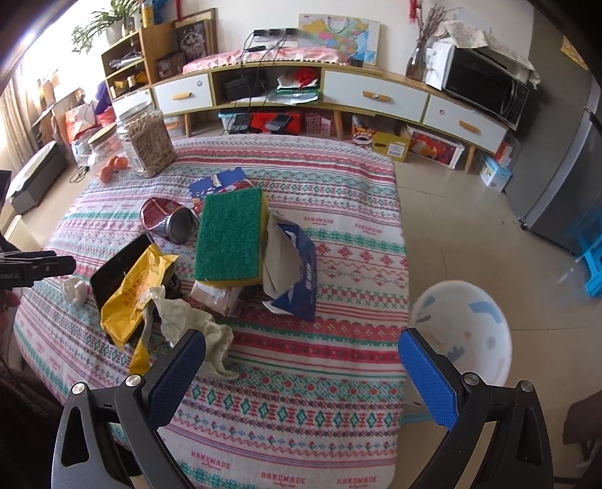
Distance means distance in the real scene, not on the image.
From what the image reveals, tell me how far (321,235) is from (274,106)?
1.002 meters

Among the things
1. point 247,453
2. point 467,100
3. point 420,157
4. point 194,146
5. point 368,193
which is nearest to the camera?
point 247,453

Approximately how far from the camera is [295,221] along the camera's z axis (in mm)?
309

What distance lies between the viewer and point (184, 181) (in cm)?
35.9

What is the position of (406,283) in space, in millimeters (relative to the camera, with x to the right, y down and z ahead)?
(129, 23, 268)

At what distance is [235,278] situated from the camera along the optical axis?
179 millimetres

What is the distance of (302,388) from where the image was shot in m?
0.195

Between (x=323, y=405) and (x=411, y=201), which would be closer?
(x=323, y=405)

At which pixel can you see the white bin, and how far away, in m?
[461,331], 0.326 m

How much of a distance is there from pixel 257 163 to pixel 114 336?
0.353m

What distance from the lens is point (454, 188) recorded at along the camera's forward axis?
2.945ft

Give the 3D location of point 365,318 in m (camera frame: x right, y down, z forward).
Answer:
(0.069, 0.058, 0.241)

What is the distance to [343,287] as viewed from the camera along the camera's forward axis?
25.6 centimetres

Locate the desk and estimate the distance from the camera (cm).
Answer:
(339, 211), 32.0 cm

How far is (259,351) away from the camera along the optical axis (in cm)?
21.4

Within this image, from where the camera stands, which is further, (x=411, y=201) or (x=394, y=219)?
(x=411, y=201)

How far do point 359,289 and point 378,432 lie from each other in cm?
15.8

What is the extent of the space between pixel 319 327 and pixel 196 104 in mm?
1245

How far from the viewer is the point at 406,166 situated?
955 millimetres
